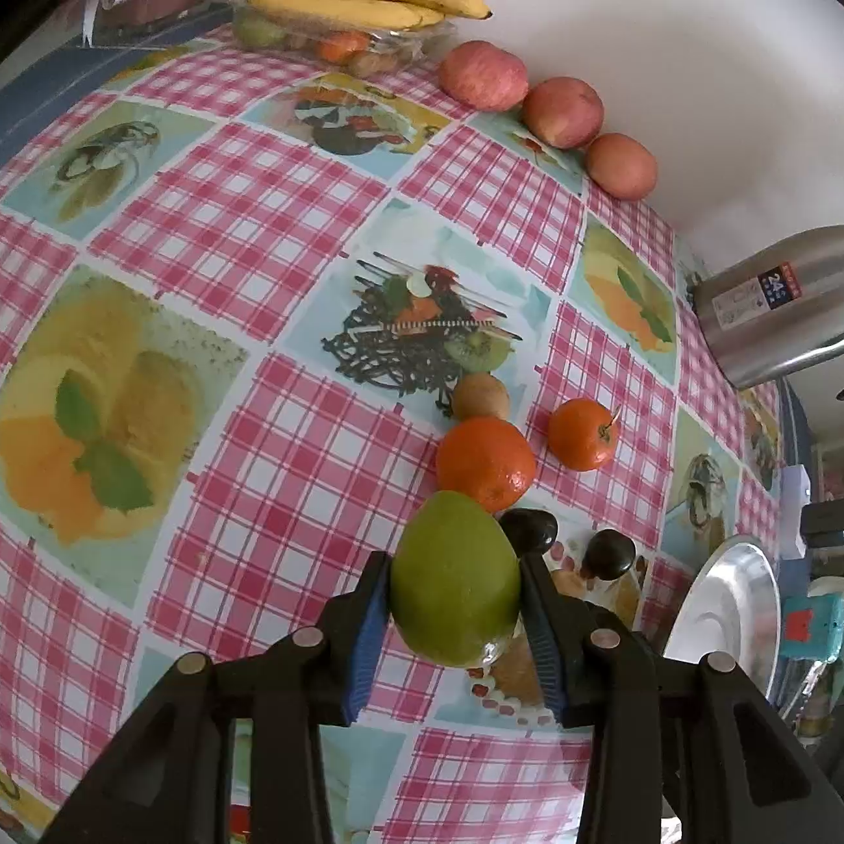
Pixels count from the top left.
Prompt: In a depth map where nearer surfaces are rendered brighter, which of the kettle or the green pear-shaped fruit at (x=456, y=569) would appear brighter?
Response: the green pear-shaped fruit

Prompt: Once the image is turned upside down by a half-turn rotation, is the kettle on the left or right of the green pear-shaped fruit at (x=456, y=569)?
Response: left

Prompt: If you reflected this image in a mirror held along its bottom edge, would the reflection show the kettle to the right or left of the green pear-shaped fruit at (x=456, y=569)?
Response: right

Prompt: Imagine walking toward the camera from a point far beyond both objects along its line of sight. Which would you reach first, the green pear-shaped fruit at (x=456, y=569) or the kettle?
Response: the kettle

